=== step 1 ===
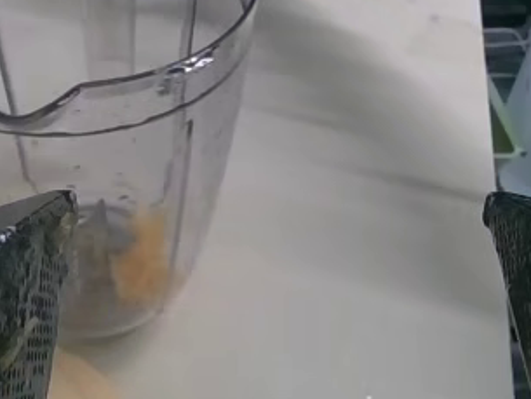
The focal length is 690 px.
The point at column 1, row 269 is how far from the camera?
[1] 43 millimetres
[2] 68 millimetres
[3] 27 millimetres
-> 2
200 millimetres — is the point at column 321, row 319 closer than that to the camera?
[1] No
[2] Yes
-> 1
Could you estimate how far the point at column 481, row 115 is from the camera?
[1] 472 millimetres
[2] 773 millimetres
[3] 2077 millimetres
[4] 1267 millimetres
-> 1
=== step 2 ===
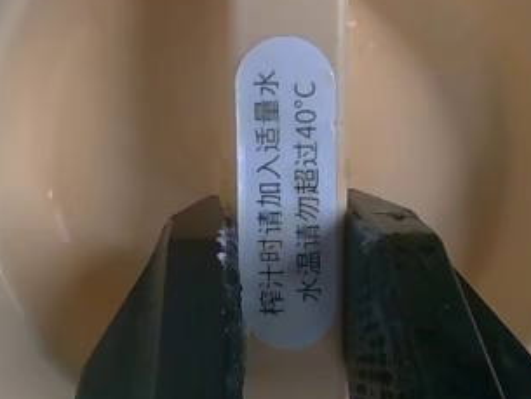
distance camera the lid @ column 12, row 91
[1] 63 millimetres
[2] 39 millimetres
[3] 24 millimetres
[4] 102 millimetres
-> 4
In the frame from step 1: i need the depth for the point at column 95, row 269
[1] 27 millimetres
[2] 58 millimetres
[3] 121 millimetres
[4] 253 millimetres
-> 4
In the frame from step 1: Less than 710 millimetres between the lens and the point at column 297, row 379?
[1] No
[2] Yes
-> 2
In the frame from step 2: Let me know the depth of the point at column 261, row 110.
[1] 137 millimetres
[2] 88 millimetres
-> 2
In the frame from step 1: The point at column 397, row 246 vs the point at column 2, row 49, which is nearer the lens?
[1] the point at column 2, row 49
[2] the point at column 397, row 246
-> 1
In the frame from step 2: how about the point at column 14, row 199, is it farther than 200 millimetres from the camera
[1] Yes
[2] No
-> 2
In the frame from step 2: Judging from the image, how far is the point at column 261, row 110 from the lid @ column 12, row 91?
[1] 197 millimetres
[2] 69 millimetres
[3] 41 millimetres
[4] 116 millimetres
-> 3
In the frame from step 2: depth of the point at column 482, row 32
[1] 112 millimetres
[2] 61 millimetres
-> 1
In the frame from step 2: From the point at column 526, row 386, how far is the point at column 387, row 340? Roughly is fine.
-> 14 millimetres
